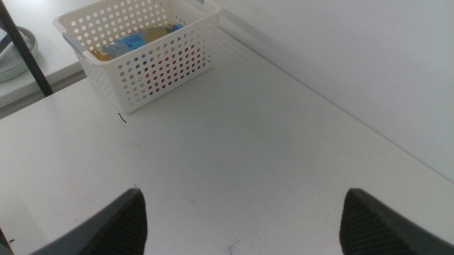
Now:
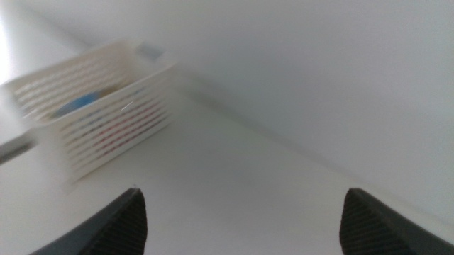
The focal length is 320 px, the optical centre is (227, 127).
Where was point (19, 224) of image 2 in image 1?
[82, 147]
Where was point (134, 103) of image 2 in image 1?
[186, 43]
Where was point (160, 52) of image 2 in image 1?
out of view
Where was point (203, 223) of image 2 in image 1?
[243, 167]
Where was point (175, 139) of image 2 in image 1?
[221, 80]
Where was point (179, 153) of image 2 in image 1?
[224, 96]
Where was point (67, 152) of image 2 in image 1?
[123, 87]
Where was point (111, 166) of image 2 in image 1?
[160, 101]
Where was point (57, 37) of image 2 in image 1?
out of view
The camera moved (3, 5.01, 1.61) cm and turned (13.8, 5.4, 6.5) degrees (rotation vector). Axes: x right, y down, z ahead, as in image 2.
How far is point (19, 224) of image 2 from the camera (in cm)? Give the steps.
In image 1: (82, 147)
Lens distortion: small
Corrected for the turn = (82, 147) rotated by (-13.8, -5.4, -6.5) degrees = (43, 251)
Parallax in y = 251 - 224 = 27 px
Pixels from centre = 251 - 127 = 124 px
Depth = (focal length × move down - pixels from centre × move ahead) / parallax = (320 × 5.01 - 124 × 1.61) / 27 = (1603.2 - 199.64) / 27 = 1403.56 / 27 = 52.0 cm
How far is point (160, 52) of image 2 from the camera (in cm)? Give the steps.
In image 1: out of view, so can't triangulate
Estimated depth ≈ 77.2 cm
